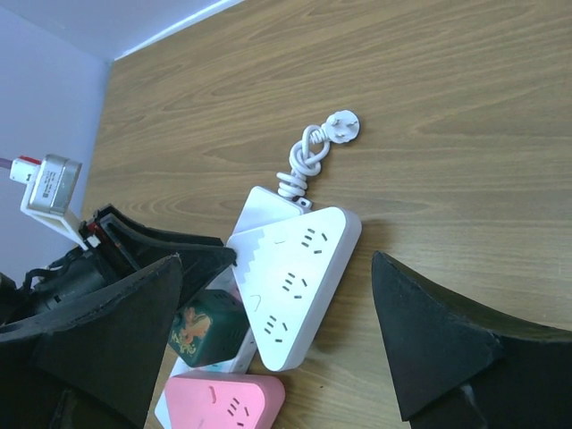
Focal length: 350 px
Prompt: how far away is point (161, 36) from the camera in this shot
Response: around 0.644 m

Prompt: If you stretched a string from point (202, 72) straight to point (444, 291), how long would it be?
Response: around 0.532 m

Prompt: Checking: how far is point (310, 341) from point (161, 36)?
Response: around 0.610 m

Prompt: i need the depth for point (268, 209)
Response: around 0.370 m

